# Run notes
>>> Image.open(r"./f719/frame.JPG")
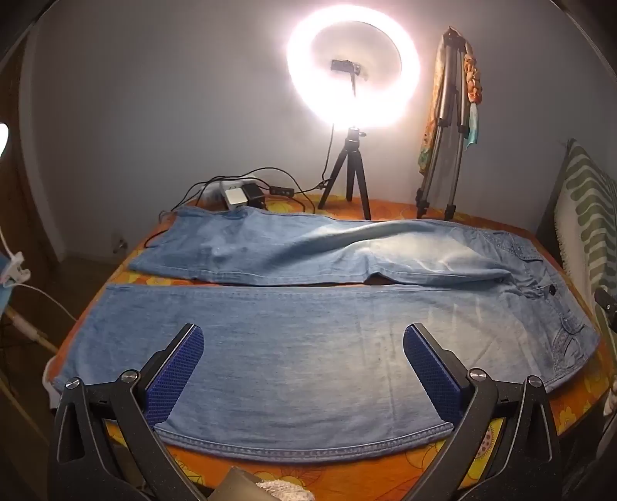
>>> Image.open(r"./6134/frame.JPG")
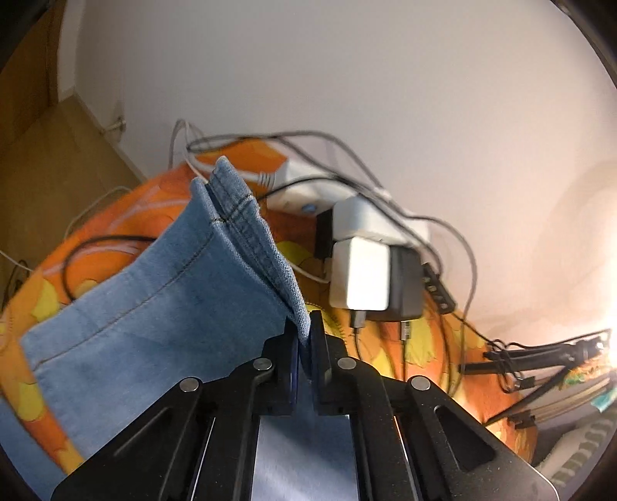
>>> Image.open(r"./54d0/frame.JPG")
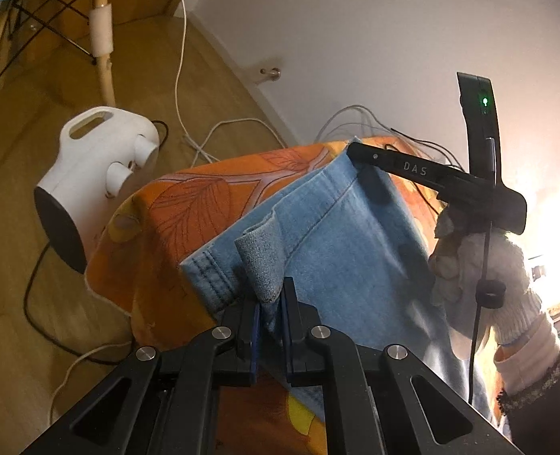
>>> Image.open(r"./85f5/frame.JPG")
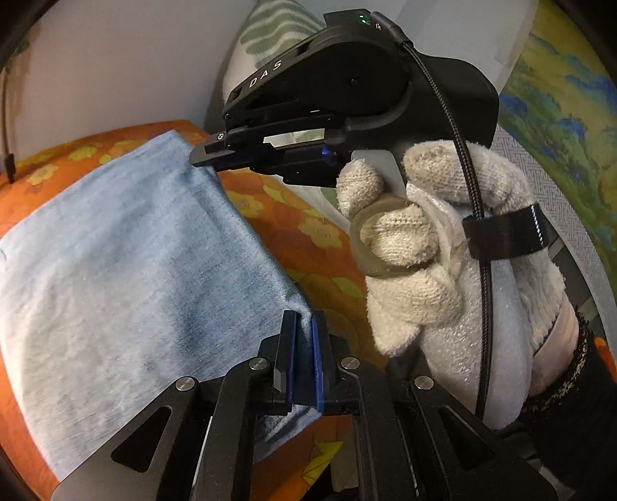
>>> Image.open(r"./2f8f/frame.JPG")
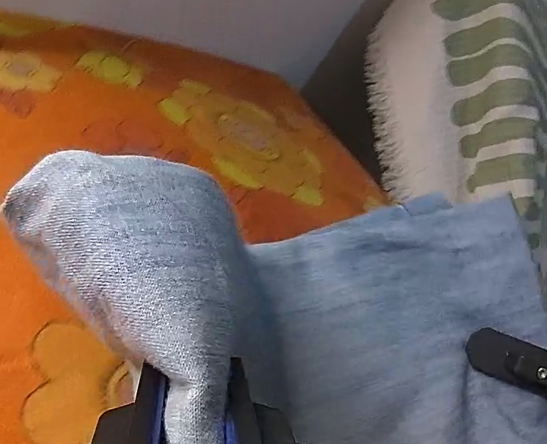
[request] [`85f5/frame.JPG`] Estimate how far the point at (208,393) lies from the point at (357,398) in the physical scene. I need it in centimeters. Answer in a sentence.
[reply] Measured in 3D, the distance from the point at (357,398) to the point at (208,393) is 5 centimetres.
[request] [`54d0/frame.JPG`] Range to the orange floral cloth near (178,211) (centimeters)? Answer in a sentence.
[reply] The orange floral cloth near (178,211) lies at roughly 13 centimetres from the camera.
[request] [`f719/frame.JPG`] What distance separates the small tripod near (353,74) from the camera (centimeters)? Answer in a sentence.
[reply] The depth of the small tripod near (353,74) is 37 centimetres.
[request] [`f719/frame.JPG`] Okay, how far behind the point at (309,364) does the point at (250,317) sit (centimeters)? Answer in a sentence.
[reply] The range offset of the point at (250,317) beyond the point at (309,364) is 5 centimetres.
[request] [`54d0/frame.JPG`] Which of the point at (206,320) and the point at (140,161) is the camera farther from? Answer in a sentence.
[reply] Comparing the point at (140,161) and the point at (206,320), the more distant object is the point at (140,161).
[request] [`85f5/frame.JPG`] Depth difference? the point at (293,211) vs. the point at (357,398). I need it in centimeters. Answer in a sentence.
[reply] How much farther the point at (293,211) is than the point at (357,398) from the camera: 27 centimetres.
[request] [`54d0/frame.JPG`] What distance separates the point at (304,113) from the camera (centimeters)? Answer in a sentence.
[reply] Measured from the camera, the point at (304,113) is 72 centimetres away.
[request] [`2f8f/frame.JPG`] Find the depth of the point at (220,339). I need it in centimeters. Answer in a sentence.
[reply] The point at (220,339) sits 10 centimetres from the camera.
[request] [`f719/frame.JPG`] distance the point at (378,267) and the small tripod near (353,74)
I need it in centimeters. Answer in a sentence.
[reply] The point at (378,267) and the small tripod near (353,74) are 38 centimetres apart.
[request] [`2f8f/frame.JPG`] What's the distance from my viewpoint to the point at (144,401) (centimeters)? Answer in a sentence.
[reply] Looking through the camera, the point at (144,401) is about 9 centimetres away.
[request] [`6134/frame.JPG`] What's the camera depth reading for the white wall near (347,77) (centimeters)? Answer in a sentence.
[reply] From the look of it, the white wall near (347,77) is 18 centimetres from the camera.
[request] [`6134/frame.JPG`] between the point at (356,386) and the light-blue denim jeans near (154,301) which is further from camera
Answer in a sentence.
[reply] Of the point at (356,386) and the light-blue denim jeans near (154,301), the camera is farther from the light-blue denim jeans near (154,301).
